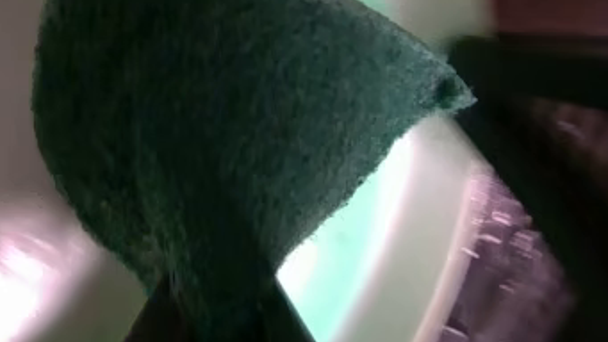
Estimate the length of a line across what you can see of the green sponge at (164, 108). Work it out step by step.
Actual span ≈ 5.3 cm
Opposite edges: (41, 15), (320, 225)
Span in the image = √((320 − 41)² + (225 − 15)²) = 349 px
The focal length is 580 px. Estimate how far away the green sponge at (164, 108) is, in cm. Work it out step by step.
Depth = focal length × actual span ÷ span in the image = 580 × 5.3 ÷ 349 = 8.8 cm
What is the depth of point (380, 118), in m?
0.09
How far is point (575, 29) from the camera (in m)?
0.18
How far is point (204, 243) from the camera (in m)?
0.08
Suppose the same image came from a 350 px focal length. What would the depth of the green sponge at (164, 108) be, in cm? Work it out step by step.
Depth = focal length × actual span ÷ span in the image = 350 × 5.3 ÷ 349 = 5.3 cm
